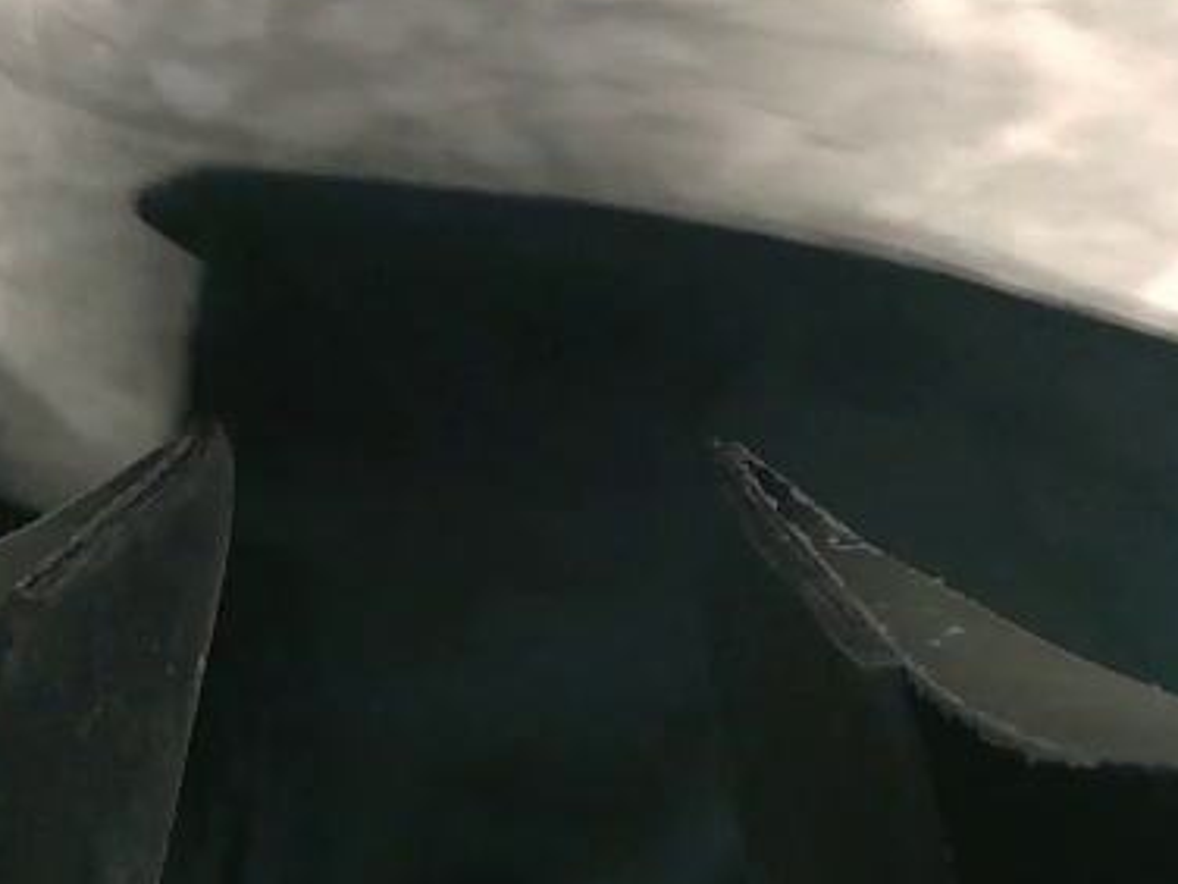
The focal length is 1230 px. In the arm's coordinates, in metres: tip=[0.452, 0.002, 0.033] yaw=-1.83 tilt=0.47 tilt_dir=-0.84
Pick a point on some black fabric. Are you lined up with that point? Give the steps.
Black fabric: pixel (455, 841)
Going straight down, the gripper lands at: (426, 380)
Error right in the picture ≈ 0.001 m
Error up in the picture ≈ -0.087 m
Picture right, in the arm's axes = (cos(yaw), sin(yaw)) = (cos(-1.83), sin(-1.83)) = (-0.256, -0.967)
Picture up, in the arm's axes = (-sin(yaw), cos(yaw)) = (0.967, -0.256)
Move = error right × picture right + error up × picture up = 0.001 × (-0.256, -0.967) + (-0.087) × (0.967, -0.256) = (-0.084, 0.021) m
Target = tip + move = (0.452, 0.002) + (-0.084, 0.021) = (0.368, 0.023) m
Length of the move = √((-0.084)² + 0.021²) = 0.087 m
Lined up (within 0.02 m)? 0.087 ≥ 0.02, so no
